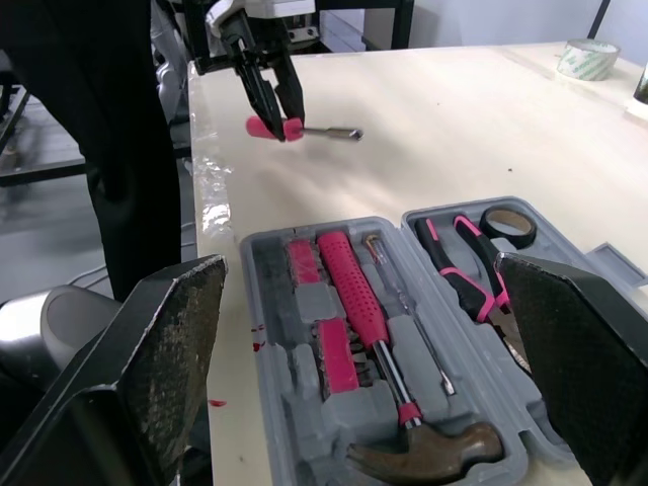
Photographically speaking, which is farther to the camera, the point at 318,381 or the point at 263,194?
the point at 263,194

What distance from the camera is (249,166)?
405 millimetres

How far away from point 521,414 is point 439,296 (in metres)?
0.08

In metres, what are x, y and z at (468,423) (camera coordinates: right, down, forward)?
(0.074, 0.092, 0.202)

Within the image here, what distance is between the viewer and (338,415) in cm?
20.2

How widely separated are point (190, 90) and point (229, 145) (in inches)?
7.48

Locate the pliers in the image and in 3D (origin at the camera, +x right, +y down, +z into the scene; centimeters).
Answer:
[462,290], at (9.1, 2.9, 26.0)

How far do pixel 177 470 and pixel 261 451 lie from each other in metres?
0.15

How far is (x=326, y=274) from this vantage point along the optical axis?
276 mm

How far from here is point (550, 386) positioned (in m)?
0.08

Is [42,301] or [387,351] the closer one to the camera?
[387,351]

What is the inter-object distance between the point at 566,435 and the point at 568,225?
0.31m

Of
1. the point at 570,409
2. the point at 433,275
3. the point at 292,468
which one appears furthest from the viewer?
the point at 433,275

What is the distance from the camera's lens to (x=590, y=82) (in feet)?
1.96

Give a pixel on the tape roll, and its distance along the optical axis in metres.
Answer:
(507, 226), 0.312 metres

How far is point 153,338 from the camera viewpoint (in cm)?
6.3

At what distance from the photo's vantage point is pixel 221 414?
0.698ft

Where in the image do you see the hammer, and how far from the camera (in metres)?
(434, 446), 0.189 metres

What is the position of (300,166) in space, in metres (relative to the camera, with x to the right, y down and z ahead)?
(-0.025, -0.081, 0.401)

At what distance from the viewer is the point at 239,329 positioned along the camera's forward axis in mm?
253
